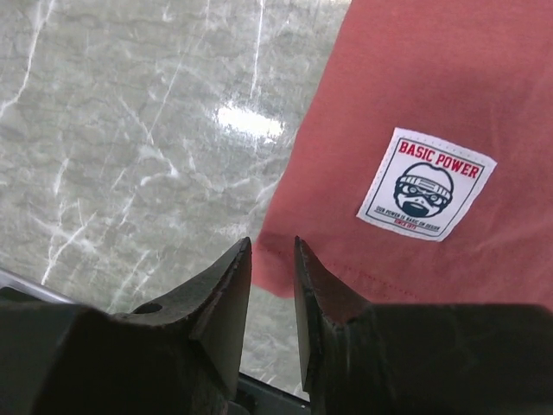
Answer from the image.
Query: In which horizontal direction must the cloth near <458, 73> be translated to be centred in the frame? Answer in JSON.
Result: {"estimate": "left"}
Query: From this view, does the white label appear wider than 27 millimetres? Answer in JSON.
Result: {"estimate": true}
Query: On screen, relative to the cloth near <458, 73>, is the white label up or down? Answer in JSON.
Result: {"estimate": "down"}
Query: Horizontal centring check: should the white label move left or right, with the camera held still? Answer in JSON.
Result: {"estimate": "left"}
